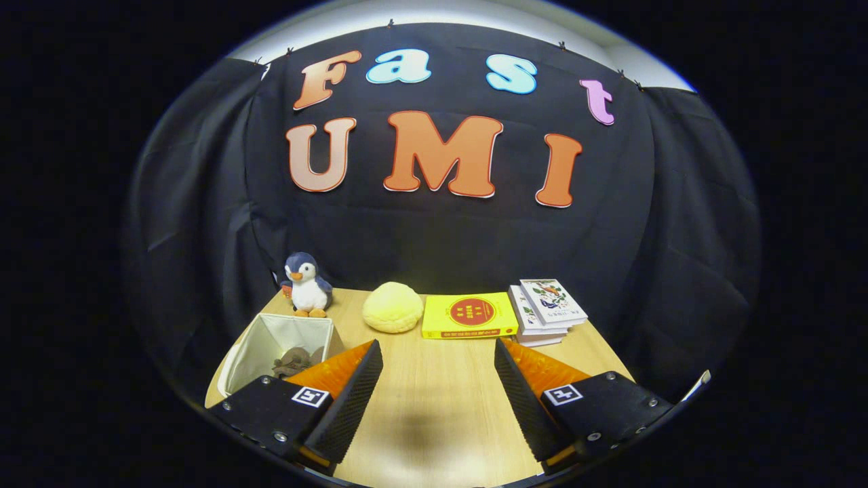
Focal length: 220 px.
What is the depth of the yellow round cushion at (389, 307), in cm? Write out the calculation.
Actual size ≈ 16.2 cm
Opposite edges: (364, 302), (423, 314)
Size in the image = √((423 − 364)² + (314 − 302)²) = 60 px
Depth = focal length × actual size / size in the image = 220 × 16.2 / 60 = 59.4 cm
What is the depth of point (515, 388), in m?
0.09
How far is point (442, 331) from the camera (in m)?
0.56
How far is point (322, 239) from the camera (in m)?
0.82
